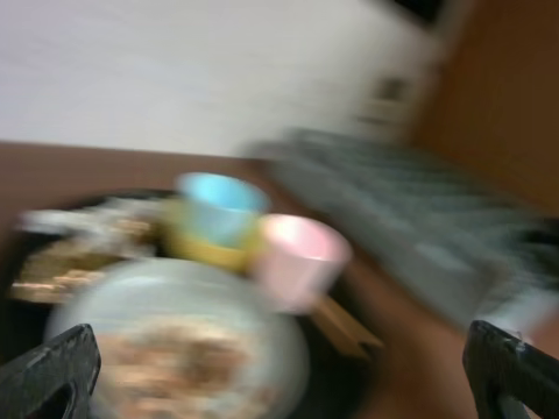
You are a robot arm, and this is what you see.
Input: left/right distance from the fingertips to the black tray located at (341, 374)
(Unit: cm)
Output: Something like 5.5 centimetres right.
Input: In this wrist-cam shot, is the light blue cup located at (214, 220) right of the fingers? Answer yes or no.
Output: No
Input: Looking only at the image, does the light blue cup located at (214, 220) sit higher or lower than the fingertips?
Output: The light blue cup located at (214, 220) is higher in the image.
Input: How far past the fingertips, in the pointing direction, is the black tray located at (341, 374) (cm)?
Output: Still 18.0 centimetres.
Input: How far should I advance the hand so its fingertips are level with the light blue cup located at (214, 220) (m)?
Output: Around 0.269 metres to go.
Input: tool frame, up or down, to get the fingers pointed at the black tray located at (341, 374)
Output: In the tool frame, the vertical direction toward the black tray located at (341, 374) is down.
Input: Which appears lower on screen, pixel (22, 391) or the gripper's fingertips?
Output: Pixel (22, 391) is lower in the picture.
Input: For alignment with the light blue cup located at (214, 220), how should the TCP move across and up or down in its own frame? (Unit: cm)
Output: It's 7.0 centimetres left and 10.6 centimetres down in the gripper's frame.
